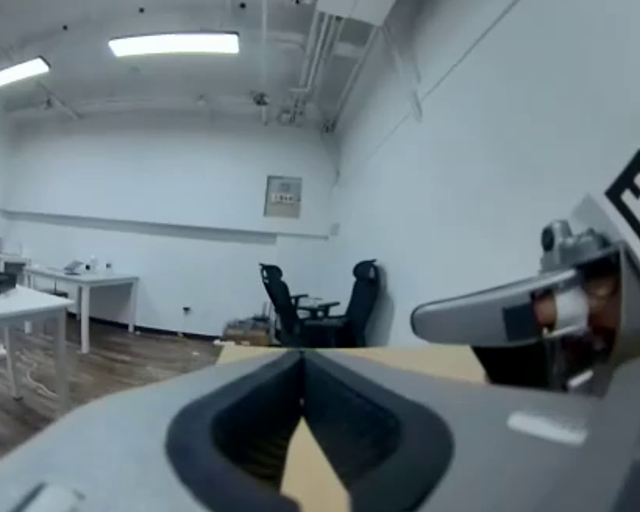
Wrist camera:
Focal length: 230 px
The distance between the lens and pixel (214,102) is 7.8 ft.
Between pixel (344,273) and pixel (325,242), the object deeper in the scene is pixel (325,242).
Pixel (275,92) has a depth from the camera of 7.8 ft.
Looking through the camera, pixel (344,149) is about 9.1 ft away.
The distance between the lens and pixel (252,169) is 9.1 ft.
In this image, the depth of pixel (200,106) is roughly 7.9 ft.
